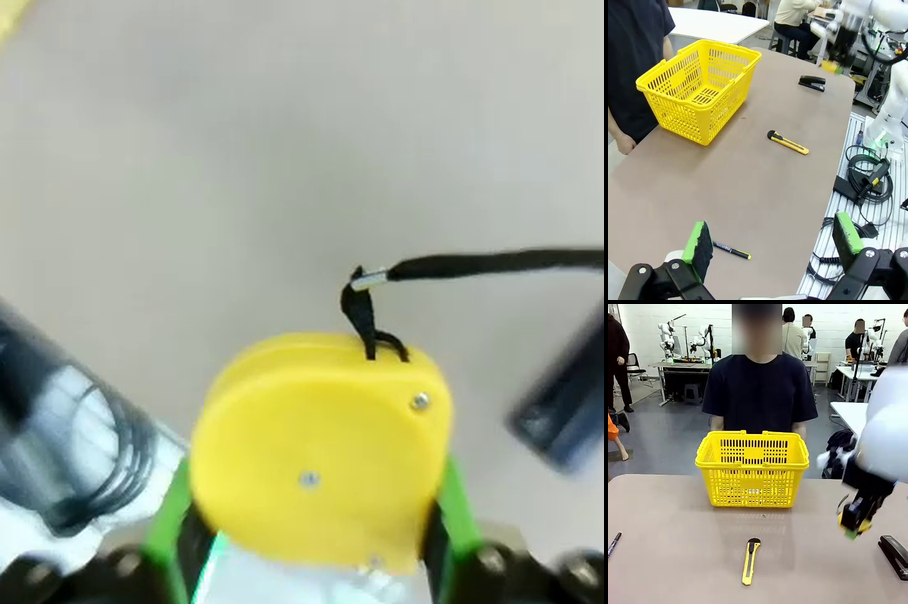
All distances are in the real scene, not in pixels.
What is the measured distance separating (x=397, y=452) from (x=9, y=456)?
477mm

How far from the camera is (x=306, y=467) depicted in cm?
11.8

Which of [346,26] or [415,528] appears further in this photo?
[346,26]

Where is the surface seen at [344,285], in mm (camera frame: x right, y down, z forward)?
(23, -9, 318)

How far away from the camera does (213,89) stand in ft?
0.95

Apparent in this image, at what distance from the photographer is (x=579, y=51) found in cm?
27.4

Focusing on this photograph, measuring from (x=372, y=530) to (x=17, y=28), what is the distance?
1.012ft

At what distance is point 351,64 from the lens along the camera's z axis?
284 mm

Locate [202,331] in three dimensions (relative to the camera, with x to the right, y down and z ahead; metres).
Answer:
(-0.056, 0.017, 0.334)

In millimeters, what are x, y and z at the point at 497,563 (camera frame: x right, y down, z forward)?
(34, 46, 94)

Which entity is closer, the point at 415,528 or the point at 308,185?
the point at 415,528

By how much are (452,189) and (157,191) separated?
0.512ft

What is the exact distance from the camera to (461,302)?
1.058ft

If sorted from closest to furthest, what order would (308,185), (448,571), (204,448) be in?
(448,571), (204,448), (308,185)

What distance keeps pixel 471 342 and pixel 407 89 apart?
0.14 meters

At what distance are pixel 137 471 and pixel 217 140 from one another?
1.154 ft

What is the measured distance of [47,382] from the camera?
1.627ft

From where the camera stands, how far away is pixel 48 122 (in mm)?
298

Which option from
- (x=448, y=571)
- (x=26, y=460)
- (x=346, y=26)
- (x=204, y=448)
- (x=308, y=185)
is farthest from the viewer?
(x=26, y=460)

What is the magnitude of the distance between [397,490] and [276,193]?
0.701 ft

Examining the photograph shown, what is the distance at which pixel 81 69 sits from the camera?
0.29m

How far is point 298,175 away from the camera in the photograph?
304mm

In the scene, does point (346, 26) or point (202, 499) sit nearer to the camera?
point (202, 499)
